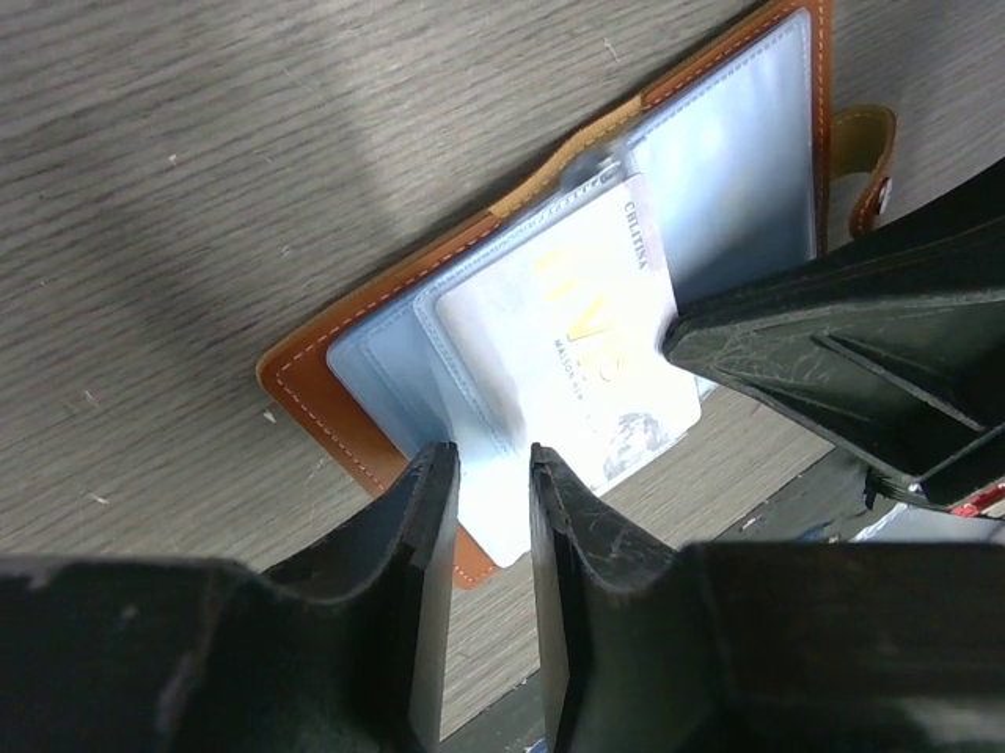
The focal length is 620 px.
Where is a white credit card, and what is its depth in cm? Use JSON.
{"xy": [556, 328], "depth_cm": 14.5}
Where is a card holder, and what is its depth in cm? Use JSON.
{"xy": [633, 137], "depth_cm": 13.4}
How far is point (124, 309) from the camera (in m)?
0.104
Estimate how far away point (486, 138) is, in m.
0.123
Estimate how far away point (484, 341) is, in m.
0.138
